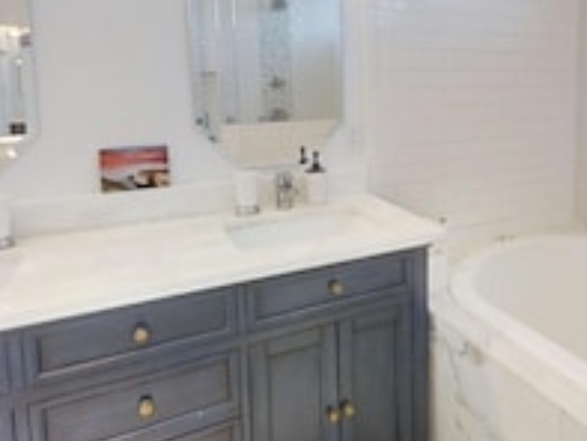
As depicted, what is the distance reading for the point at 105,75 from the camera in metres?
1.83

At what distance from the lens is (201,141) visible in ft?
6.44

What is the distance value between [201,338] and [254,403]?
0.24 meters

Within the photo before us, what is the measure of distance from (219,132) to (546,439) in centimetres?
131

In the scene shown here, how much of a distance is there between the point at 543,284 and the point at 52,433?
1675 mm

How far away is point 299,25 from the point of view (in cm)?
198

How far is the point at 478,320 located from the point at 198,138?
1043 mm

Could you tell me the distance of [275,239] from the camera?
199 cm

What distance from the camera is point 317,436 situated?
1734mm

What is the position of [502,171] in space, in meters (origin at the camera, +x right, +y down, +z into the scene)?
(0.94, -0.23, 2.37)

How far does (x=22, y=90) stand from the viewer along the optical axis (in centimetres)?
178

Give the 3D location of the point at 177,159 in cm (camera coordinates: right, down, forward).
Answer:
(-32, -22, 196)

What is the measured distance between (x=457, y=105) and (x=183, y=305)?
52.4 inches

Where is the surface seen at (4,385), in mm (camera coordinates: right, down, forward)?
(-541, 308, 1432)

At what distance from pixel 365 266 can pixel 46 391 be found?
78 centimetres

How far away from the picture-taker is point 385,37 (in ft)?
6.75

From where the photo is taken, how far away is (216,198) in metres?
2.01

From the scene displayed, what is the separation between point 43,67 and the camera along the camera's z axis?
1780 mm
